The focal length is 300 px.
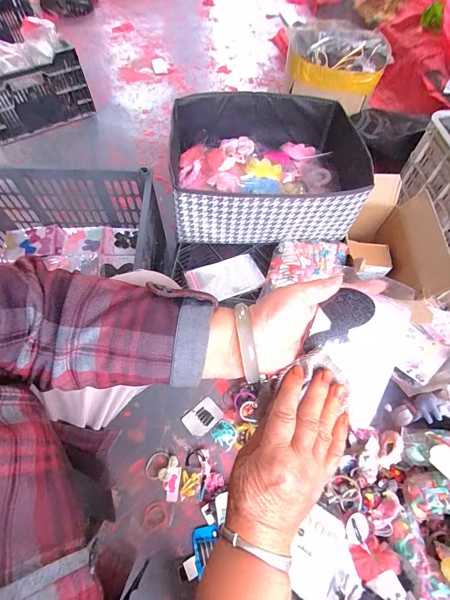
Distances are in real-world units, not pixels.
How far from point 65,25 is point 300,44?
155.8 centimetres

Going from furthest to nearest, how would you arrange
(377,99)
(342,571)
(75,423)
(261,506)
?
(377,99) > (342,571) > (75,423) > (261,506)

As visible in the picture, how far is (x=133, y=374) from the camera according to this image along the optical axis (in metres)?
0.279

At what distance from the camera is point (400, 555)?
1.940 feet

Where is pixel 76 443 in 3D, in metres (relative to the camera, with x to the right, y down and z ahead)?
(-0.178, 0.172, 0.365)

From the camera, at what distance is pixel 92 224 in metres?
0.912

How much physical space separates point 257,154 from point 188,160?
0.176 m

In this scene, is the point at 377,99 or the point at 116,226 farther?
the point at 377,99

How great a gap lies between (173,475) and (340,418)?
21.21 inches

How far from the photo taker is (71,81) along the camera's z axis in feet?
3.905

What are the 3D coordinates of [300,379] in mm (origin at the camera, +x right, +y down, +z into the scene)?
(67, 70, 269)

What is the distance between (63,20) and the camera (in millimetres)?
1753

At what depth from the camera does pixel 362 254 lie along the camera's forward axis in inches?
31.61

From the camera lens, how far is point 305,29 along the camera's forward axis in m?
1.063

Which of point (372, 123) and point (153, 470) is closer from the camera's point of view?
point (153, 470)

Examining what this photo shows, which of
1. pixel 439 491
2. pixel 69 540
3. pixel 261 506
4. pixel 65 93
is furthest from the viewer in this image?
pixel 65 93

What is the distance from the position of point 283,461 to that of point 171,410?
55.3cm

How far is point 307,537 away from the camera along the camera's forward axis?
58.0 centimetres

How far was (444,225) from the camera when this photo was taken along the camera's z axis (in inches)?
33.17

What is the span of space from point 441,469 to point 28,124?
1.704 meters

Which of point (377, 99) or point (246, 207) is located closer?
point (246, 207)

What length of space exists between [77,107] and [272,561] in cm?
156.8

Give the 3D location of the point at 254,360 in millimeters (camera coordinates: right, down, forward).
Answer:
(28, 56, 282)
